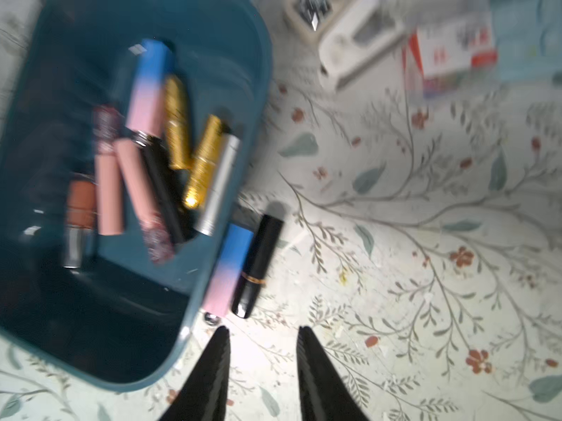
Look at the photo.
Measured from the camera, the spot at pixel (50, 402) is 214 mm away.
Between the spot at pixel (100, 343) and the spot at pixel (72, 22), the one that lies farther from the camera is the spot at pixel (100, 343).
Looking through the camera, the spot at pixel (355, 289) is about 200 mm away.
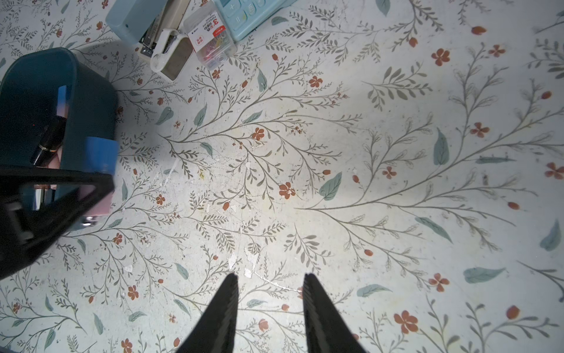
Measured from the camera, the spot at pixel (299, 280) is 219 mm away.
Between the spot at pixel (90, 313) and the spot at pixel (453, 332), the one that lies farther from the camera is the spot at pixel (90, 313).
Looking through the camera, the spot at pixel (497, 60) is about 194 mm away.
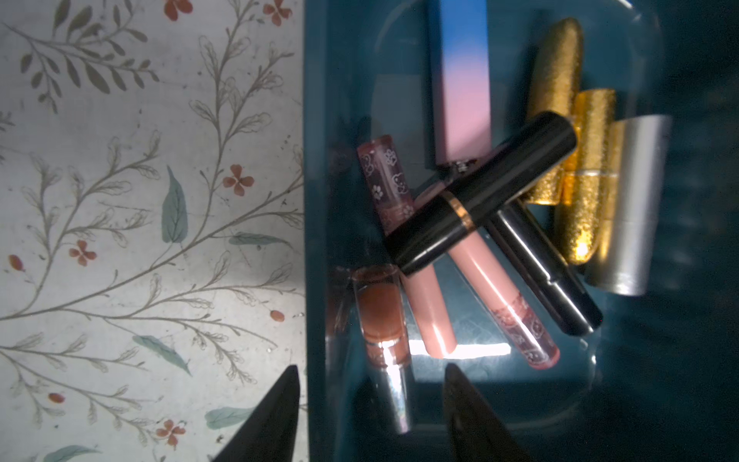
Measured from the camera, the spot at pixel (617, 217) is 119 mm away.
Between the spot at pixel (626, 68) and the spot at pixel (204, 442), the one that lies farther from the camera is the spot at pixel (204, 442).
Looking through the camera, the spot at pixel (211, 303) is about 138 mm away.
